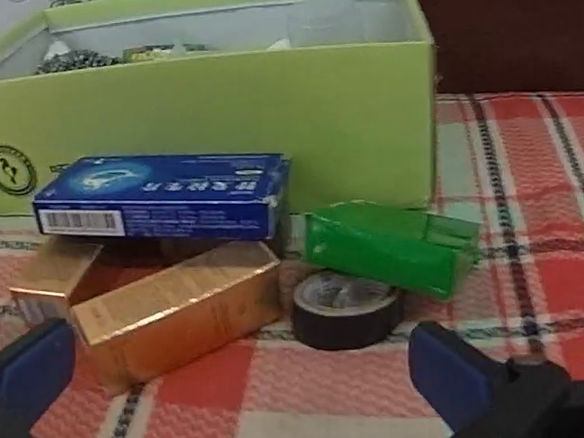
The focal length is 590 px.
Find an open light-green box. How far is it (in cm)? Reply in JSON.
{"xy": [206, 128], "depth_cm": 28.0}
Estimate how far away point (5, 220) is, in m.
0.34
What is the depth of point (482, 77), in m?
0.40
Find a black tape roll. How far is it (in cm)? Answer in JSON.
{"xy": [343, 306], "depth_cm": 21.9}
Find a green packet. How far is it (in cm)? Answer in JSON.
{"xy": [384, 247], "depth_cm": 21.7}
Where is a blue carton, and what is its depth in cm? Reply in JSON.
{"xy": [160, 196], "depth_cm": 24.7}
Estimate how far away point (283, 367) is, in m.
0.22
